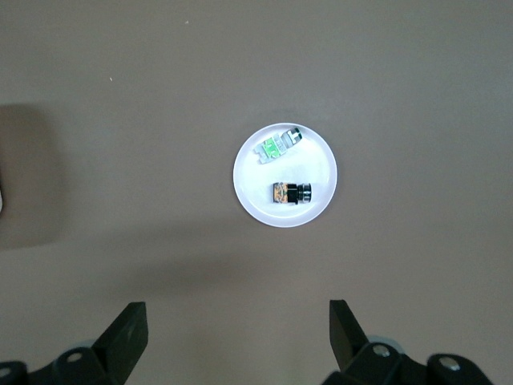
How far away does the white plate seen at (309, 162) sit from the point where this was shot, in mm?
562 millimeters

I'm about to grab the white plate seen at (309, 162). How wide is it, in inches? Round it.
7 inches

